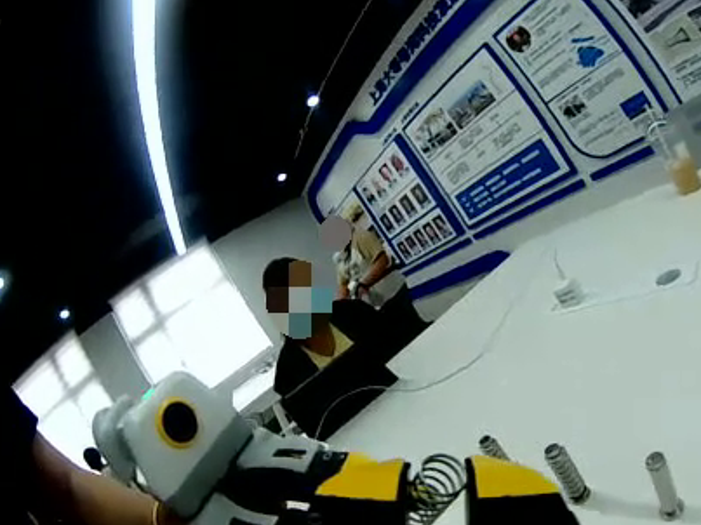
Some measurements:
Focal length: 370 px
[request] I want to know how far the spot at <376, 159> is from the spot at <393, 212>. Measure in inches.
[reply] 23.8 inches
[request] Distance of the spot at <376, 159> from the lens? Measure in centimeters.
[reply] 355.8 centimeters
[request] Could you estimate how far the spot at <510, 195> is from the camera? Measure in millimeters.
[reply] 2521 millimeters
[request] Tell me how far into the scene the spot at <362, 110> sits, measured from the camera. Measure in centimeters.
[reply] 335.6 centimeters
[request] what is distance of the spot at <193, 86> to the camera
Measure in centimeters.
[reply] 265.4 centimeters
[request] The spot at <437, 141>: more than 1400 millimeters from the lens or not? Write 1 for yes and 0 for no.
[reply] 1
